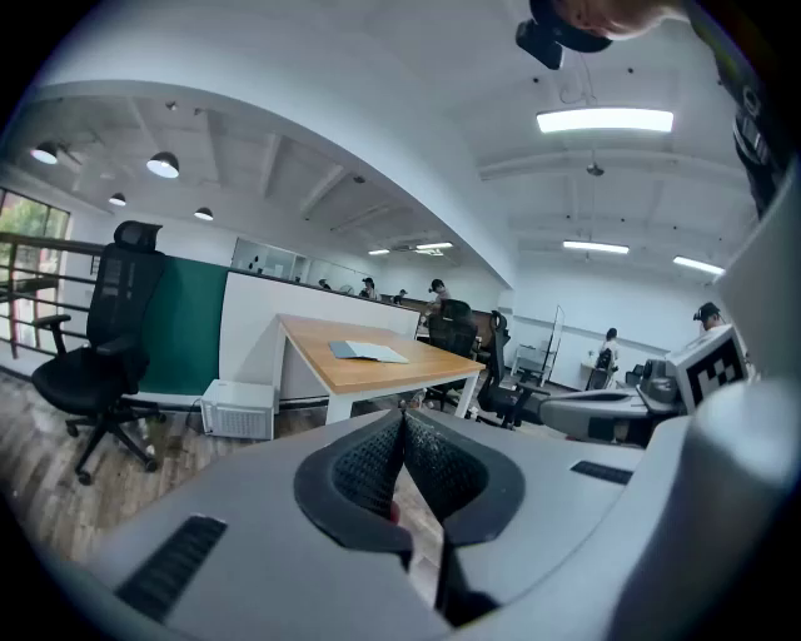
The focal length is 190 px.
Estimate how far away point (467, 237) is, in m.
2.676
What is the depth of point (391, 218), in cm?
531.7
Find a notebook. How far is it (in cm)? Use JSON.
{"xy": [367, 352], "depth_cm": 77.9}
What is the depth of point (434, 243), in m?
5.084
